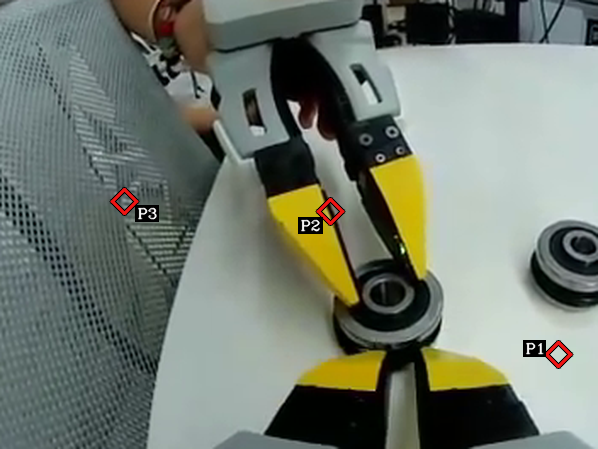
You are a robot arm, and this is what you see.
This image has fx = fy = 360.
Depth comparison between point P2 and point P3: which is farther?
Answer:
point P3
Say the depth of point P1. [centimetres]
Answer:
roughly 10.6 centimetres
